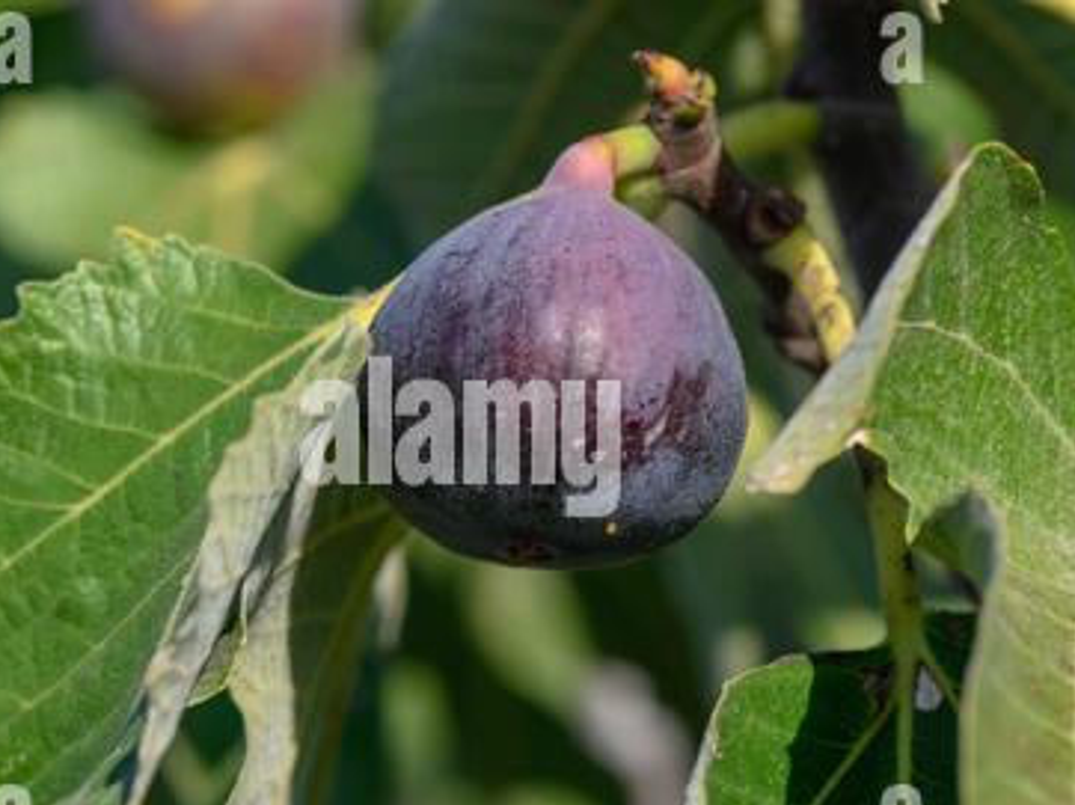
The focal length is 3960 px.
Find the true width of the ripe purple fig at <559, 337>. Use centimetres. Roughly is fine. 5
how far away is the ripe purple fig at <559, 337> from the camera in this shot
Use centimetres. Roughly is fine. 48
